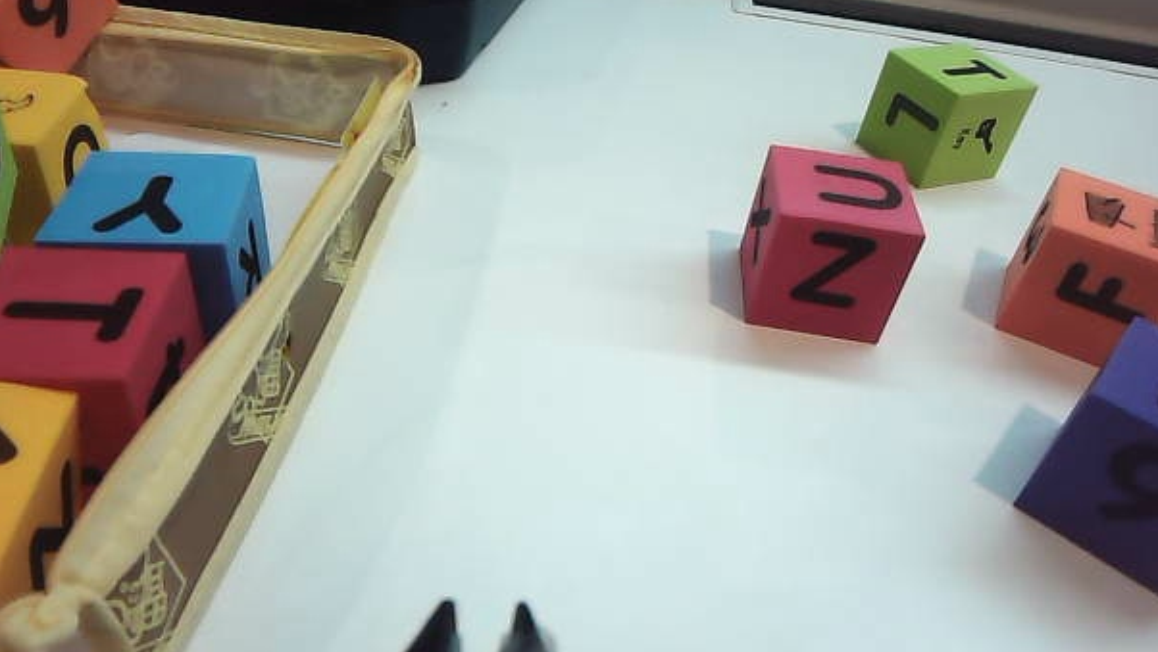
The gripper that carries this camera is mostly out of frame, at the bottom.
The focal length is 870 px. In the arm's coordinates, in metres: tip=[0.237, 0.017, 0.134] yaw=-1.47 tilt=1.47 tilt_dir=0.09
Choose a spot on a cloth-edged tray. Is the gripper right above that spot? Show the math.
Cloth-edged tray: pixel (243, 383)
Where the gripper would land: below the picture
Gap right in the picture ~ -0.066 m
Gap up in the picture ~ 0.104 m
Picture right, in the arm's axes = (cos(yaw), sin(yaw)) = (cos(-1.47), sin(-1.47)) = (0.101, -0.995)
Picture up, in the arm's axes = (-sin(yaw), cos(yaw)) = (0.995, 0.101)
Move = gap right * picture right + gap up * picture up = -0.066 * (0.101, -0.995) + 0.104 * (0.995, 0.101) = (0.097, 0.076) m
Target = tip + move = (0.237, 0.017) + (0.097, 0.076) = (0.334, 0.093) m
Distance to move = sqrt(0.097**2 + 0.076**2) = 0.123 m
Lined up (within 0.02 m)? 0.123 >= 0.02, so no
